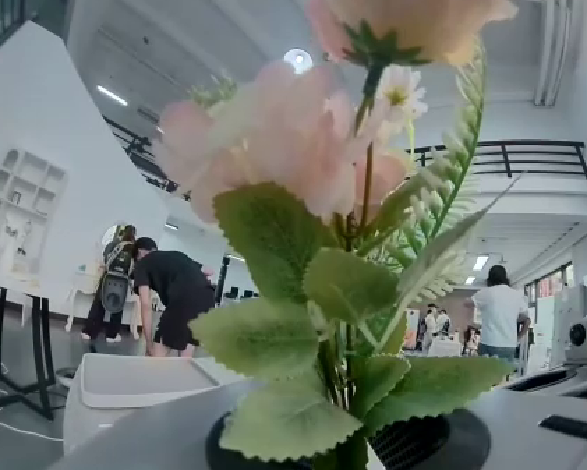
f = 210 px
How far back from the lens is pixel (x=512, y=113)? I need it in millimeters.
2188
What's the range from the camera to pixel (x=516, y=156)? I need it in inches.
75.6
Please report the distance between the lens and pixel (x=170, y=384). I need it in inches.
17.0
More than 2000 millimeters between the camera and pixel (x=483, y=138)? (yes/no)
yes
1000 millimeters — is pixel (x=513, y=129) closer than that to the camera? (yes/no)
no
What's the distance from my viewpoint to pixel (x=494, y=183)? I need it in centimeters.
185.8
